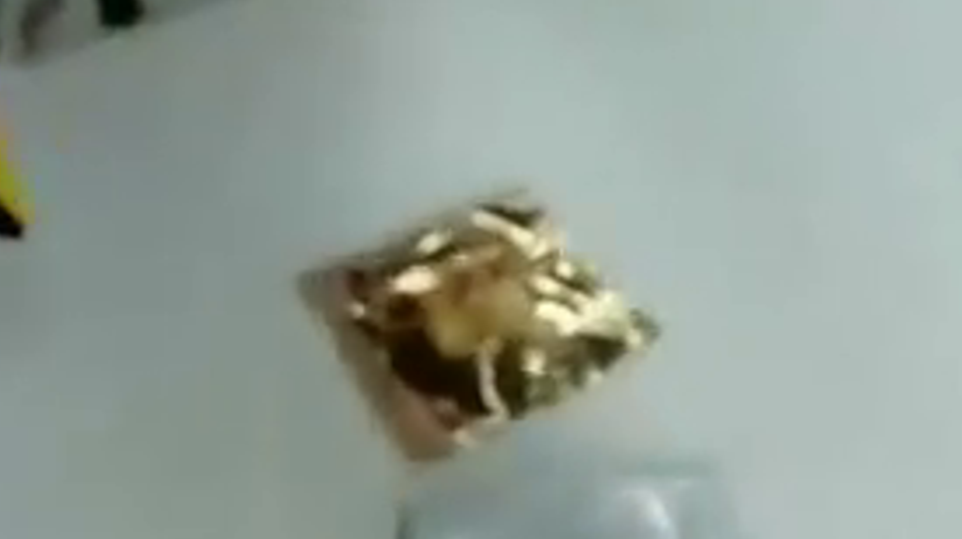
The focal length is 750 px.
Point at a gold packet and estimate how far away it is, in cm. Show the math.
Location: (470, 327)
Edge pixels: (358, 377), (586, 263)
Apparent span = √((586 - 358)² + (377 - 263)²) = 255 px
Real span ≈ 6.1 cm
Distance = focal length × real span / apparent span = 750 × 6.1 / 255 = 17.9 cm
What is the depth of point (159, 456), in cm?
14.1
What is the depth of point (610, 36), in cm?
26.5
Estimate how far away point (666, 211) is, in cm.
20.0
